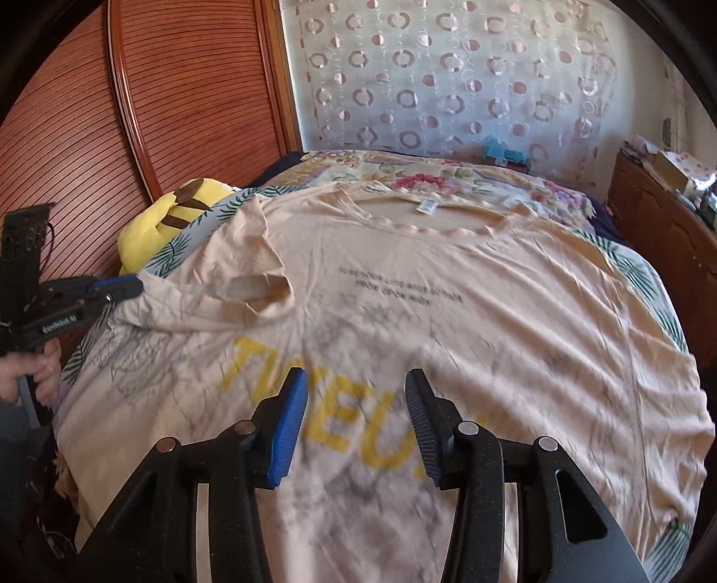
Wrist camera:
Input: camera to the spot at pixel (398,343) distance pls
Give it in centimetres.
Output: Estimated at 18.1cm.
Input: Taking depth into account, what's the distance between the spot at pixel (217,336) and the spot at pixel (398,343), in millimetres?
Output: It comes to 139mm.
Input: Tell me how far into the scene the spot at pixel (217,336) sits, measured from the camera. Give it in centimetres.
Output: It's 20.1cm away.
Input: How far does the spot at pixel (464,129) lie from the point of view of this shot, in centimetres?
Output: 147.5cm.
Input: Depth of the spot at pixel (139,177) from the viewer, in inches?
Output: 22.1in or so.
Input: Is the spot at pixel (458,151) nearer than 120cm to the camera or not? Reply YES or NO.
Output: NO
